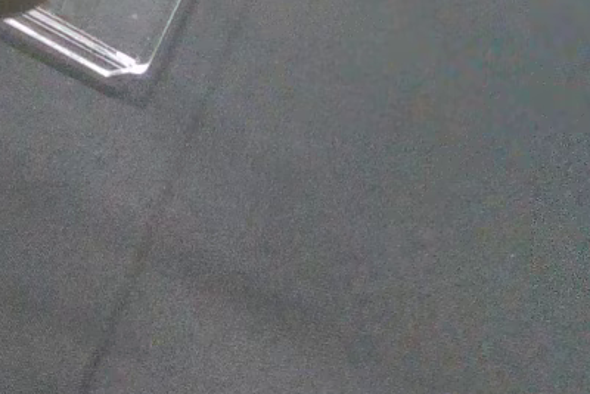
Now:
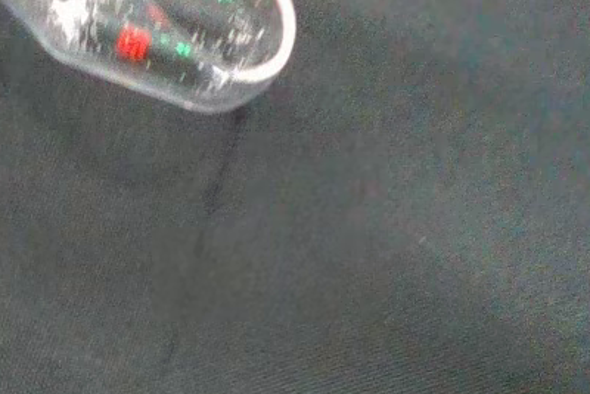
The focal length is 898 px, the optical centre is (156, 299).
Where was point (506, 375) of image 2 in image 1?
out of view
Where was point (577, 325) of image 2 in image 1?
out of view
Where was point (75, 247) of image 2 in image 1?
out of view
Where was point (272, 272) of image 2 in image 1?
out of view
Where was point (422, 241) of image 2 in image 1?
out of view
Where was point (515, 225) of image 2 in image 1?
out of view
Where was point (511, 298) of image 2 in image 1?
out of view
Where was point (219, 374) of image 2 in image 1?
out of view
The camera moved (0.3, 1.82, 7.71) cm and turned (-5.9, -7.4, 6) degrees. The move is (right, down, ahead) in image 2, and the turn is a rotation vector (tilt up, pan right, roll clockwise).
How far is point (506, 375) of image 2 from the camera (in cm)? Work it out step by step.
In image 1: out of view, so can't triangulate
Estimated depth ≈ 19.5 cm
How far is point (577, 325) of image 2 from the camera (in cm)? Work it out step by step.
In image 1: out of view, so can't triangulate
Estimated depth ≈ 20.3 cm
